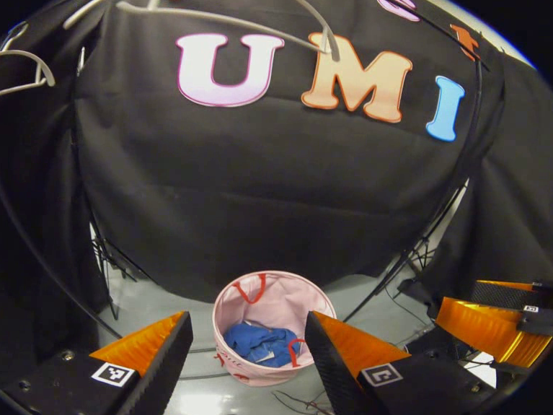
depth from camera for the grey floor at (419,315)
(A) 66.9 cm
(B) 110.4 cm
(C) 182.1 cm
(B) 110.4 cm
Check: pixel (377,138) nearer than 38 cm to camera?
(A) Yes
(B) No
(B) No
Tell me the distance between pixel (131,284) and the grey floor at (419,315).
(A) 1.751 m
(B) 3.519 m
(A) 1.751 m
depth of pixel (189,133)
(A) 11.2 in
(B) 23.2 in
(B) 23.2 in
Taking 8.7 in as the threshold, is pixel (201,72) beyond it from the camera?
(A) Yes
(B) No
(A) Yes
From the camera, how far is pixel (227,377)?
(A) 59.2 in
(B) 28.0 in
(B) 28.0 in
